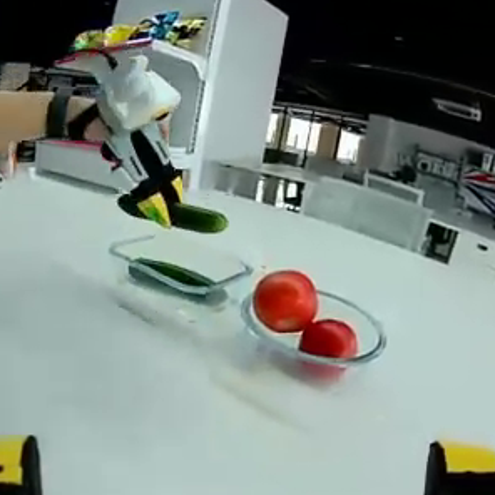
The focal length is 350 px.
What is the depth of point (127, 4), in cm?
134.1
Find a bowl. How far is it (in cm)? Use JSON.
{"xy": [370, 341], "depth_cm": 39.0}
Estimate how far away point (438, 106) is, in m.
4.460
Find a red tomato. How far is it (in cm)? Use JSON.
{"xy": [285, 295], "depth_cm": 38.6}
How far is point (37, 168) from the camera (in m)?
1.424
